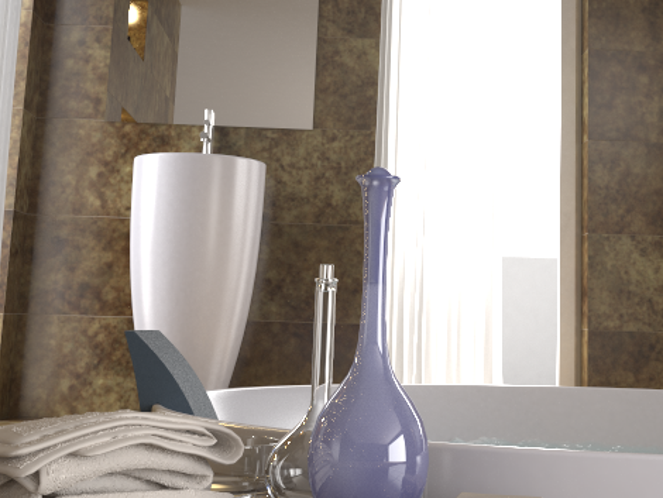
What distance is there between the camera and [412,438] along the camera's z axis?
138 cm

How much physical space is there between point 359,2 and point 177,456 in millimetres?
3421

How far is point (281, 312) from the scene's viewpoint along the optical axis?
4.55 meters

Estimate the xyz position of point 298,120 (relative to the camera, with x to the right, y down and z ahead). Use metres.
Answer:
(-0.12, -0.48, 4.59)

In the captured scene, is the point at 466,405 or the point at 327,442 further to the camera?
the point at 466,405

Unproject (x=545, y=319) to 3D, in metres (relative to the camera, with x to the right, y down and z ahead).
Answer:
(1.24, 0.40, 7.13)

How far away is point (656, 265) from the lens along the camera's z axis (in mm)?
4568

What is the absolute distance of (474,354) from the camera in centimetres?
450

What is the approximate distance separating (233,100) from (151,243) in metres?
0.72

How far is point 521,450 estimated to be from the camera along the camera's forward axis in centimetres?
153

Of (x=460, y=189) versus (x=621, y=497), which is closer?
(x=621, y=497)

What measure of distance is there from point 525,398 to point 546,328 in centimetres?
402

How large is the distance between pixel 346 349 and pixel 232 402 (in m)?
1.87

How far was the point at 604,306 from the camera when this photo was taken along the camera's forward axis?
4558mm

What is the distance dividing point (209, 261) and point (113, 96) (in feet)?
2.81

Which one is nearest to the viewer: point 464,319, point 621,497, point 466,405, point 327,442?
point 327,442

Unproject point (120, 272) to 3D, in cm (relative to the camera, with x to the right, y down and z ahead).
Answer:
(-76, 8, 456)

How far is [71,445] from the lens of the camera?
4.29ft

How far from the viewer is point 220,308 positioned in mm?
4175

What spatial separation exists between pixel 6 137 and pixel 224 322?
0.93m

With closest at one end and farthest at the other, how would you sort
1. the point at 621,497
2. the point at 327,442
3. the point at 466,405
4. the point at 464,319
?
the point at 327,442 < the point at 621,497 < the point at 466,405 < the point at 464,319

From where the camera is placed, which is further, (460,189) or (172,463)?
(460,189)

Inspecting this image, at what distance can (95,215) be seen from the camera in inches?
180
